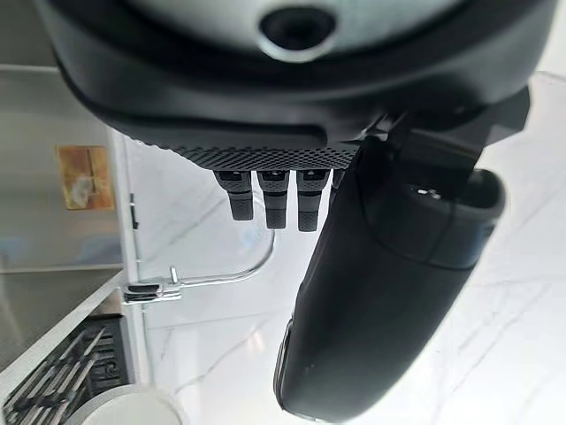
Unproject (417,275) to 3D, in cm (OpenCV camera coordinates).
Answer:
(3.0, 1.3, 6.5)

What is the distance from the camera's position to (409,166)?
0.190 feet

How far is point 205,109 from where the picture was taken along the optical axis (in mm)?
57

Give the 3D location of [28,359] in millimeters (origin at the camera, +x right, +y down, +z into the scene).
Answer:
(-228, 118, 225)

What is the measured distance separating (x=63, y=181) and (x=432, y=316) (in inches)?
24.27

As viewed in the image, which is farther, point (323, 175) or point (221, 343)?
point (221, 343)

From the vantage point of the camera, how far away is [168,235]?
631 millimetres

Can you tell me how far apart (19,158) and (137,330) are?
39.1cm

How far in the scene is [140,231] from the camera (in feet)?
2.002

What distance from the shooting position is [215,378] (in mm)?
717

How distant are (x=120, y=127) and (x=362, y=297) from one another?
0.240ft

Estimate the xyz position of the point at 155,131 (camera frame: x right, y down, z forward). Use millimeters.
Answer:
(-33, -21, 62)

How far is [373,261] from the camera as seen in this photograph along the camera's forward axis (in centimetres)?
6.6

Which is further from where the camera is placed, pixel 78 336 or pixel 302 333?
pixel 78 336

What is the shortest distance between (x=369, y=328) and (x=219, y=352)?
2.443 ft

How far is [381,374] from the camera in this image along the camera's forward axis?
81mm

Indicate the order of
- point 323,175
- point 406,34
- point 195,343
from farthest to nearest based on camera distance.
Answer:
point 195,343, point 323,175, point 406,34

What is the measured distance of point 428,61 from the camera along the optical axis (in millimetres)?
48

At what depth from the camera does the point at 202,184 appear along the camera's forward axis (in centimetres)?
64.4

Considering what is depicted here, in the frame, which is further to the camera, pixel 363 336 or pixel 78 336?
pixel 78 336

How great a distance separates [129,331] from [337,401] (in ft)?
1.805

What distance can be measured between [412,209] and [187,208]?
0.646 metres

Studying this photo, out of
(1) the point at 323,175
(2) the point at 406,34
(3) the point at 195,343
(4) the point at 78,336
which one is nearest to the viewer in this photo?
(2) the point at 406,34
